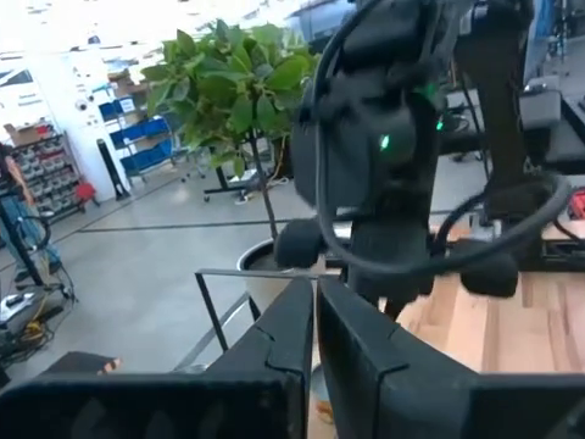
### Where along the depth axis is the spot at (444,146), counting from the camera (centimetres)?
100.4 cm.

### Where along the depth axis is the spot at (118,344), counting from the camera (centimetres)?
241.2 cm.

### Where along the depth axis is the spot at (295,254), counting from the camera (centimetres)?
32.9 cm.

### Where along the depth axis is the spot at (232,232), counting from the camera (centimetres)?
370.9 cm.

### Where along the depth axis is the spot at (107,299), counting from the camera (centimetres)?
305.5 cm.

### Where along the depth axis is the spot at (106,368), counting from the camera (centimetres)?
212.4 cm.

